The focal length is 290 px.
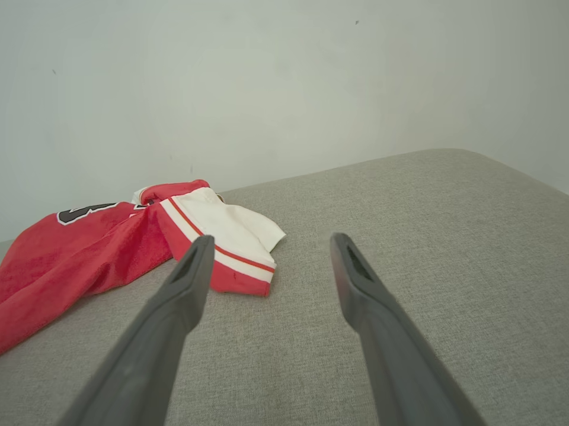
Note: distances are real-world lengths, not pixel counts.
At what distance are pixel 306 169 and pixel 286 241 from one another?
371 mm

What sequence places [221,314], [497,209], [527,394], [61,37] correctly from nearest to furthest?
[527,394] < [221,314] < [497,209] < [61,37]

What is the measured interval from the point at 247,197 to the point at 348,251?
333mm

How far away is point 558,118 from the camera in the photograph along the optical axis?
0.632 metres

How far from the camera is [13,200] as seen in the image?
630 millimetres

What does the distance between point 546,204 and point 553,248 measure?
0.262 feet

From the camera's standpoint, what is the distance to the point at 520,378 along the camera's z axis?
0.165 m

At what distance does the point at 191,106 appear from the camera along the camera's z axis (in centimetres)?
56.8

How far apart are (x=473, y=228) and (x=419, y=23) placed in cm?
45.3

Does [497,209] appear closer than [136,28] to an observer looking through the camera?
Yes

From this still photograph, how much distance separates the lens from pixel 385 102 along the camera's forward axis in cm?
59.2

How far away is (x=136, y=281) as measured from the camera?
288 mm

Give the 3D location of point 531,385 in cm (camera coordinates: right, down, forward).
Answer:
(14.2, 9.9, 16.1)

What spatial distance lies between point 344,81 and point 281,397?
55.3cm

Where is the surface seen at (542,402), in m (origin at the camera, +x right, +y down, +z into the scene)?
(0.142, 0.105, 0.154)

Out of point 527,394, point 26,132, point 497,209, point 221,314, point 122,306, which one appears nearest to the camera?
point 527,394

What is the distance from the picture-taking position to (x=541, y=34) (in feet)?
1.799

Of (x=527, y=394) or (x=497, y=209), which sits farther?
(x=497, y=209)

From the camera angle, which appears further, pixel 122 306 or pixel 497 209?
pixel 497 209

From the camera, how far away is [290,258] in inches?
10.95

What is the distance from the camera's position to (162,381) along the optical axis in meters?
0.067

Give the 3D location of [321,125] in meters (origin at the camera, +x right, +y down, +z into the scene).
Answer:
(0.077, -0.182, 0.605)

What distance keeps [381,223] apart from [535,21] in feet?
1.944
